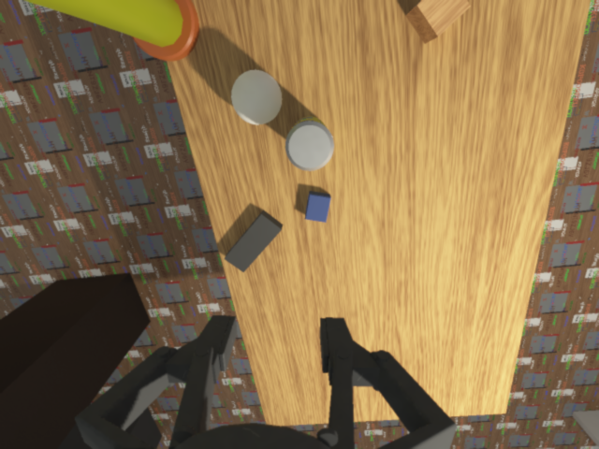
Which horizontal and vertical shift centers the end effector on the spot at pixel (218, 124)? Answer: left by 115 mm, up by 72 mm
What horizontal-and-vertical displacement aligns the gripper with the ball? Answer: left by 45 mm, up by 107 mm
How far is the block at (317, 206) from my fingertips? Answer: 328 mm
Check the distance from my fingertips to the block at (435, 17). Answer: 389 mm
Want to know: the can or the block at (254, 241), nearer the gripper tips? Answer: the can
How far are the tips of the gripper jaws from the spot at pixel (491, 94)? Answer: 450 mm
Is the spot at pixel (270, 65) positioned less than 200 mm from the arm's fingertips? Answer: no
How far does the hand have to reach forward to get level with the ball? Answer: 277 mm
